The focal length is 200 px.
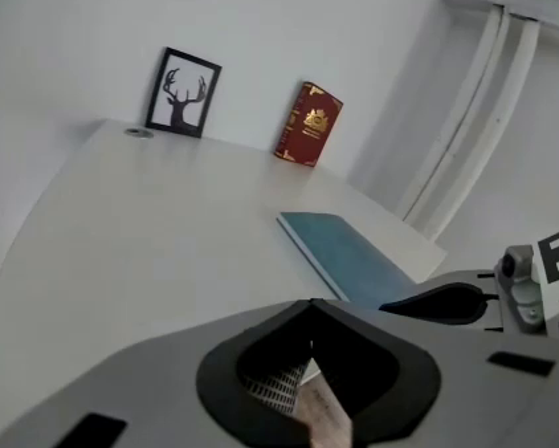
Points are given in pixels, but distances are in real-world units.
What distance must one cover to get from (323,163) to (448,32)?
1.217m

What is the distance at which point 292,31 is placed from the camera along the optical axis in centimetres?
43.1

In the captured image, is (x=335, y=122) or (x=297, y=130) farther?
(x=335, y=122)

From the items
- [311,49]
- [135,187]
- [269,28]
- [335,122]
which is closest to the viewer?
[135,187]

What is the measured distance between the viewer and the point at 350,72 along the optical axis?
598 millimetres

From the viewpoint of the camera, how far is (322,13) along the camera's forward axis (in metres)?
0.418

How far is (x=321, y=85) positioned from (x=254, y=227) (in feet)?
2.005

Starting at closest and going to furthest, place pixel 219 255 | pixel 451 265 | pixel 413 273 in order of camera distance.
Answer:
1. pixel 219 255
2. pixel 413 273
3. pixel 451 265

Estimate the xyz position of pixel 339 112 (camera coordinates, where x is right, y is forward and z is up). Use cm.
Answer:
(21.8, 64.5, 41.4)

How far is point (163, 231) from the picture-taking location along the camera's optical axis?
197mm

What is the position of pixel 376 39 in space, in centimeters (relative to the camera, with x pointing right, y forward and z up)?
(37.3, 53.8, 73.4)

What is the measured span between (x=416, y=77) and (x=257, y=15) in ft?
3.042

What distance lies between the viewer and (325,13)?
0.420 meters

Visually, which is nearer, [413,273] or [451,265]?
[413,273]

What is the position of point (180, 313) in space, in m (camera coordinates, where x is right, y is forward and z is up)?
(-0.073, 0.139, -0.067)

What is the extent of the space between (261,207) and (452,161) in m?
0.904

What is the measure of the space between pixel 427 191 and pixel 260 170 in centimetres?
79.6

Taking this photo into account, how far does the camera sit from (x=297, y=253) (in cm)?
24.9

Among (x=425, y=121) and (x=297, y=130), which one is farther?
(x=425, y=121)

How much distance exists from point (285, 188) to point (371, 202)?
36.6cm

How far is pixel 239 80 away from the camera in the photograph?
1.555 ft

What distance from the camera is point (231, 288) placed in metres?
0.175

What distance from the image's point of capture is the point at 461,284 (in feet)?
0.431
